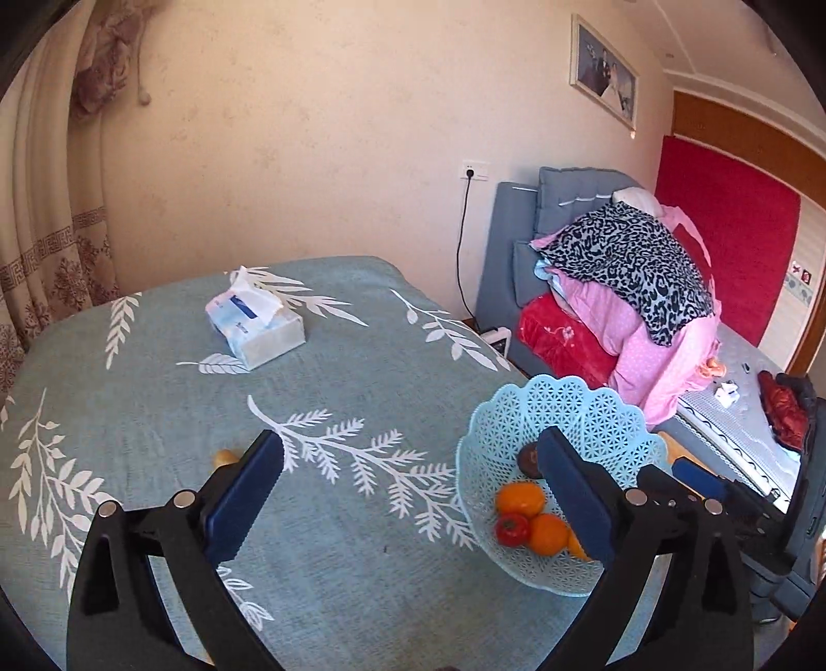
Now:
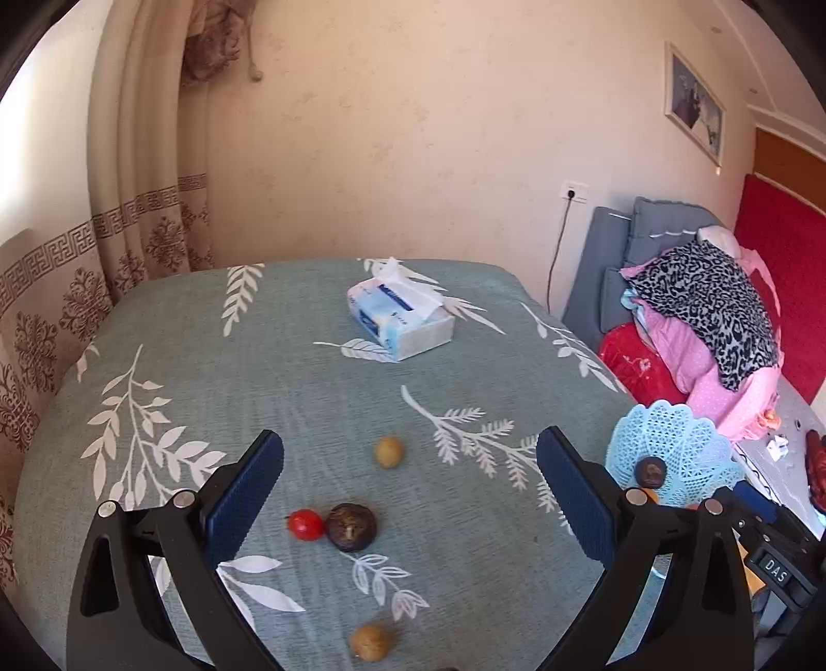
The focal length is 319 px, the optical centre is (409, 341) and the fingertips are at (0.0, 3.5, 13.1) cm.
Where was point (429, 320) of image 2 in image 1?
[271, 325]
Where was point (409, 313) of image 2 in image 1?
[252, 321]
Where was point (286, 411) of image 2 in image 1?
[147, 434]
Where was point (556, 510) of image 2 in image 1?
[411, 515]
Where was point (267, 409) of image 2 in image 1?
[133, 434]
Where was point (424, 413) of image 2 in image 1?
[267, 421]
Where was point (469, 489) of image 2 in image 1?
[309, 497]
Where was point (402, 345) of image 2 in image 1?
[247, 354]
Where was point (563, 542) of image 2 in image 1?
[422, 551]
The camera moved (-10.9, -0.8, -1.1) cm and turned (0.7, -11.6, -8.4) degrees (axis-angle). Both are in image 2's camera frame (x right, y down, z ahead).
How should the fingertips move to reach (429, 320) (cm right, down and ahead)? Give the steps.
Match in image 1: (271, 325)
Lens distortion: too large to triangulate
Depth ~ 38.8 cm
Right of the camera = (x - centre x) * depth / focal length = (429 - 409) * 38.8 / 319 = 2.4 cm
Down from the camera = (y - centre y) * depth / focal length = (320 - 341) * 38.8 / 319 = -2.6 cm
Offset = (right, down, depth) - fingertips = (2.4, -2.6, 38.8) - (0.0, 3.5, 13.1) = (2.4, -6.1, 25.7) cm
Between the fingers? no
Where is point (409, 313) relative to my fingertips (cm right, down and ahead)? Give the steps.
Match in image 1: (252, 321)
Lens distortion: too large to triangulate
Depth ~ 38.8 cm
Right of the camera = (x - centre x) * depth / focal length = (409 - 409) * 38.8 / 319 = 0.0 cm
Down from the camera = (y - centre y) * depth / focal length = (313 - 341) * 38.8 / 319 = -3.4 cm
Offset = (right, down, depth) - fingertips = (0.0, -3.4, 38.8) - (0.0, 3.5, 13.1) = (0.0, -6.9, 25.7) cm
Between the fingers? no
